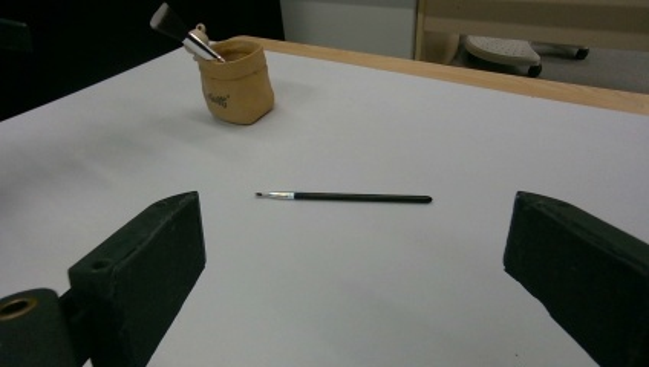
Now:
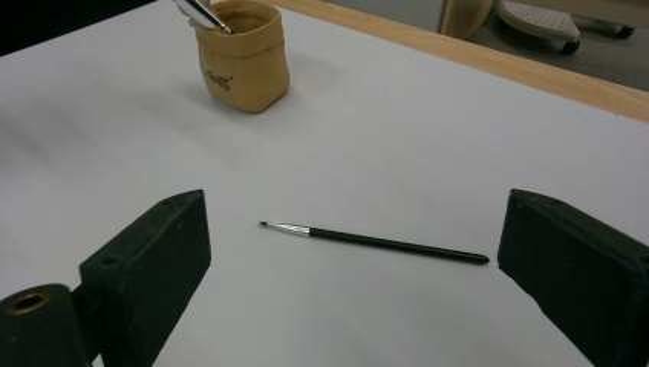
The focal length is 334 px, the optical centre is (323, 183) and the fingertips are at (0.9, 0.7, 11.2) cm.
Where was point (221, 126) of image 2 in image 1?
[221, 136]
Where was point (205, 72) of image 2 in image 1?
[207, 96]
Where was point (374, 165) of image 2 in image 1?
[346, 149]
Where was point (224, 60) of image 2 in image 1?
[221, 83]
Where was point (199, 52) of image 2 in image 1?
[202, 80]
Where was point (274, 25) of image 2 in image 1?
[258, 54]
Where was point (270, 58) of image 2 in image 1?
[257, 79]
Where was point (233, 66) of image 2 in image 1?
[228, 87]
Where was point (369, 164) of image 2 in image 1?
[342, 148]
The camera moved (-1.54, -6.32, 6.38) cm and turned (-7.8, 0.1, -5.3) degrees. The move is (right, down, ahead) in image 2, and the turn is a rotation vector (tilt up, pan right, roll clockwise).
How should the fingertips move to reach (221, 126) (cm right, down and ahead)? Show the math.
In image 1: (221, 136)
Lens distortion: small
Without the rotation = (221, 136) rotated by (7.8, -0.1, 5.3) degrees = (224, 79)
Shift in y = 79 - 126 = -47 px
Pixels from centre = 79 - 183 = -104 px
Depth = (focal length * move down - pixels from centre * move ahead) / shift = (334 * (-6.32) - (-104) * 6.38) / (-47) = (-2110.88 - (-663.52)) / (-47) = -1447.36 / (-47) = 30.8 cm
Right of the camera = (x - centre x) * depth / focal length = (221 - 323) * 30.8 / 334 = -9.4 cm
Down from the camera = (y - centre y) * depth / focal length = (126 - 183) * 30.8 / 334 = -5.3 cm
Offset = (right, down, depth) - fingertips = (-9.4, -5.3, 30.8) - (0.9, 0.7, 11.2) = (-10.3, -6.0, 19.6) cm
Would the fingertips close on that exact spot? no
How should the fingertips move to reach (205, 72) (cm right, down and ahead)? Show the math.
In image 1: (207, 96)
Lens distortion: small
Without the rotation = (207, 96) rotated by (7.8, -0.1, 5.3) degrees = (212, 34)
Shift in y = 34 - 72 = -38 px
Pixels from centre = 34 - 183 = -149 px
Depth = (focal length * move down - pixels from centre * move ahead) / shift = (334 * (-6.32) - (-149) * 6.38) / (-38) = (-2110.88 - (-950.62)) / (-38) = -1160.26 / (-38) = 30.5 cm
Right of the camera = (x - centre x) * depth / focal length = (205 - 323) * 30.5 / 334 = -10.8 cm
Down from the camera = (y - centre y) * depth / focal length = (72 - 183) * 30.5 / 334 = -10.1 cm
Offset = (right, down, depth) - fingertips = (-10.8, -10.1, 30.5) - (0.9, 0.7, 11.2) = (-11.7, -10.8, 19.3) cm
Would the fingertips close on that exact spot? no
